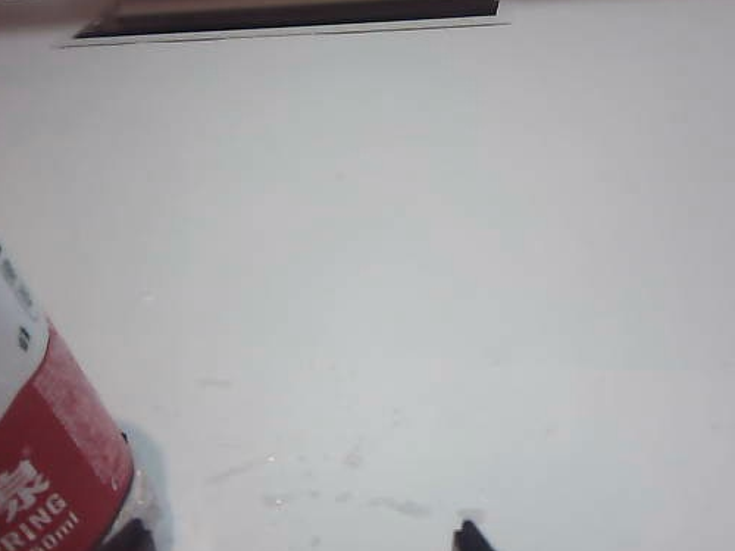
How far from the camera would you say the spot at pixel (701, 62) is? Use m. Approximately 0.41 metres.
I need the actual distance from the spot at pixel (63, 303) to the spot at pixel (647, 443), not the on-screen one. Use m. About 0.25 metres.
How far back from the lens is the spot at pixel (726, 434)? Use m. 0.21 metres from the camera.
